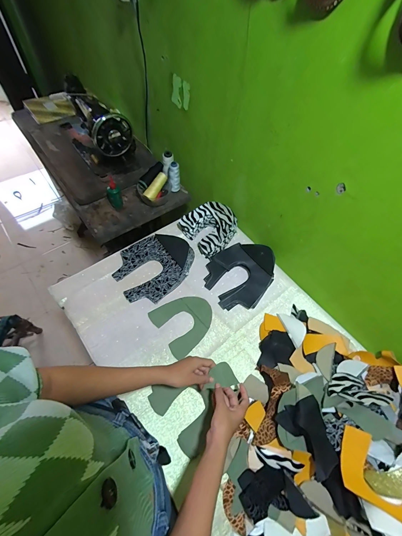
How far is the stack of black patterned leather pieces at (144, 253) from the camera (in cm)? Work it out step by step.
Endpoints: (112, 274), (188, 273)
Real size ≈ 23.2 cm
Size in pixels = sqrt((188 - 112)^2 + (274 - 273)^2) = 76 px
Focal length ≈ 240 px
Depth = focal length * real size / size in pixels = 240 * 23.2 / 76 = 73.3 cm
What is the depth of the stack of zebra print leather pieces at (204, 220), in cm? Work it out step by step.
Endpoints: (189, 240), (230, 208)
Real size ≈ 17.5 cm
Size in pixels = sqrt((230 - 189)^2 + (240 - 208)^2) = 52 px
Depth = focal length * real size / size in pixels = 240 * 17.5 / 52 = 80.8 cm
